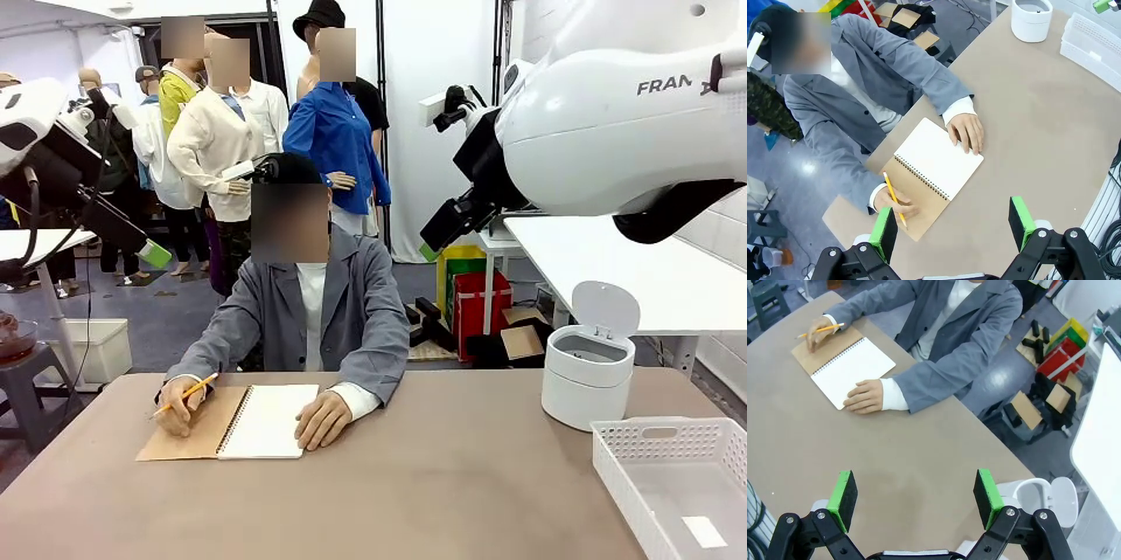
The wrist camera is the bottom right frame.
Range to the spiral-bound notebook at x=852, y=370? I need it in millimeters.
Estimated at 555 millimeters.
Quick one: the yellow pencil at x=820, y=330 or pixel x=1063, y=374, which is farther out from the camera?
Pixel x=1063, y=374 sits farther back.
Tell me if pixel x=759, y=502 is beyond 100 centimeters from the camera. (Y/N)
N
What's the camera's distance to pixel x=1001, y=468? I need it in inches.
Close to 22.7 inches.
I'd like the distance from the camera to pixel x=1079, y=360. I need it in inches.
I'd say 63.8 inches.
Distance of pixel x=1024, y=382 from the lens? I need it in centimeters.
Roughly 192.0 centimeters from the viewpoint.
